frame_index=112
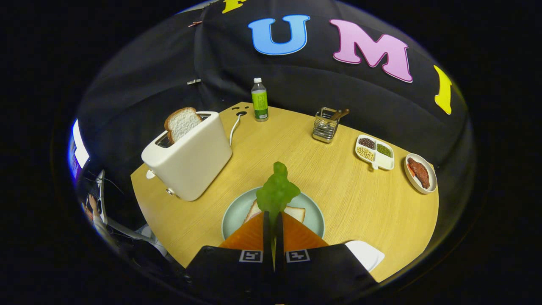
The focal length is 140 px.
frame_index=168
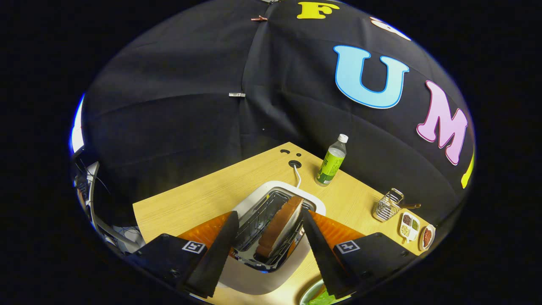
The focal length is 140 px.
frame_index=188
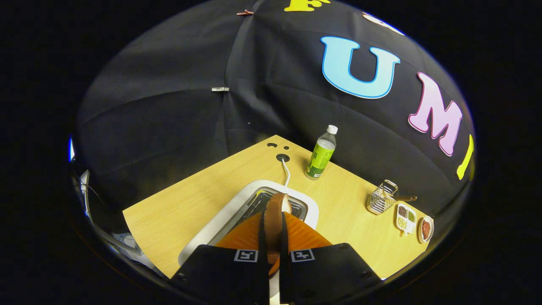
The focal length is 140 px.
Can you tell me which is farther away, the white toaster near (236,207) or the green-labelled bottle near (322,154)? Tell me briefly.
The green-labelled bottle.

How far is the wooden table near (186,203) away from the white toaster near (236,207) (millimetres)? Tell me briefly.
The distance is about 251 mm.

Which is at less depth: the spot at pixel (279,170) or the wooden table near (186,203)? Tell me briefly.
The wooden table near (186,203).

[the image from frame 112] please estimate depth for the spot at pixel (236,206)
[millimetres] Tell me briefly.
Close to 273 mm.

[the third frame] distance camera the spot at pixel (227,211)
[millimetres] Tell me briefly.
Around 164 mm.

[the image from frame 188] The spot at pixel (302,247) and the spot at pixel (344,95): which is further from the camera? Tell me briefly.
Farther: the spot at pixel (344,95)

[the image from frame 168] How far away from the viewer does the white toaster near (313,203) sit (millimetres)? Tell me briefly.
It's about 202 mm away.

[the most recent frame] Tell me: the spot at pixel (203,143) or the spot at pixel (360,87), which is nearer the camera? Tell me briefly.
The spot at pixel (360,87) sits closer.

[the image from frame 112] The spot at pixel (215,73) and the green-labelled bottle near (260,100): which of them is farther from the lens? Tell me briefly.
The spot at pixel (215,73) is further.

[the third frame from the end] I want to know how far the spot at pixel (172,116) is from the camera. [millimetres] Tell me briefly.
Around 225 mm.

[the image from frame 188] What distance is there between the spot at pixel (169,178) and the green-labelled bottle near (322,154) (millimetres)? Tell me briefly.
Somewhere around 766 mm.

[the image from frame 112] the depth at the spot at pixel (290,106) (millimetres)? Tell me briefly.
Looks like 685 mm.

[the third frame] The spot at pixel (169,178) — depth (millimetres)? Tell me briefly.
Maybe 601 mm.

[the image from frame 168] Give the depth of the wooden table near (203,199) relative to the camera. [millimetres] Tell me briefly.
Approximately 359 mm.

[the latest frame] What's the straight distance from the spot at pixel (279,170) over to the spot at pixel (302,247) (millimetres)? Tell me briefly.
That's roughly 423 mm.

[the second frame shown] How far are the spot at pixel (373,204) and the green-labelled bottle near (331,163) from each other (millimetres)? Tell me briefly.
The distance is about 270 mm.

